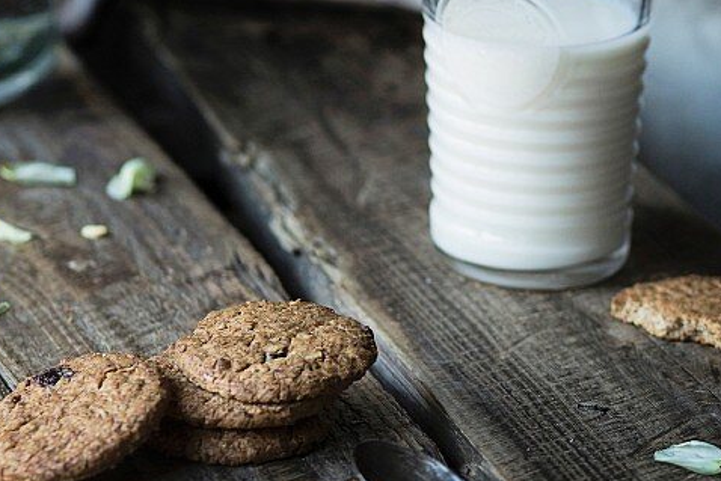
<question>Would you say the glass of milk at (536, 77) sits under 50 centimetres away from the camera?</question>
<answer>No</answer>
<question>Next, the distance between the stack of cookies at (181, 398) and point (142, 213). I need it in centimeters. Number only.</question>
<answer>14.9</answer>
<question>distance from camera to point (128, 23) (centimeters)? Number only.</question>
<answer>105.8</answer>
